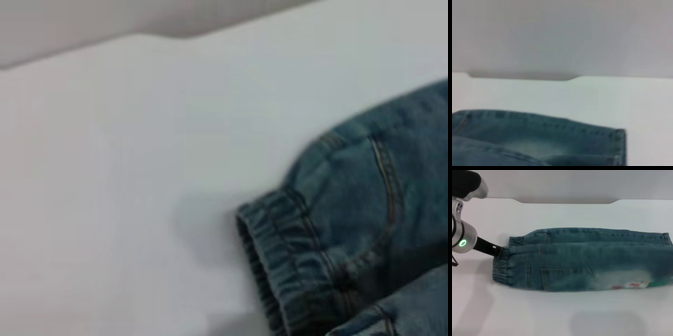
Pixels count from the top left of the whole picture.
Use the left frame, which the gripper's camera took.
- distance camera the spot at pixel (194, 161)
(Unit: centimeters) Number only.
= 33.8
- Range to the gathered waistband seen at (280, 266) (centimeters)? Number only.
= 28.0
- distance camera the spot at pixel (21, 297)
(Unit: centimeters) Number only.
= 29.6
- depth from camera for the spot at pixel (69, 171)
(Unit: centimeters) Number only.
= 34.0
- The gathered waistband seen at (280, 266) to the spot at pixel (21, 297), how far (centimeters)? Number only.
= 17.8
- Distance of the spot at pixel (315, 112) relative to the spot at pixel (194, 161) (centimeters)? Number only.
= 10.8
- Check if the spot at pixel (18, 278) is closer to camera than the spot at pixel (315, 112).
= yes
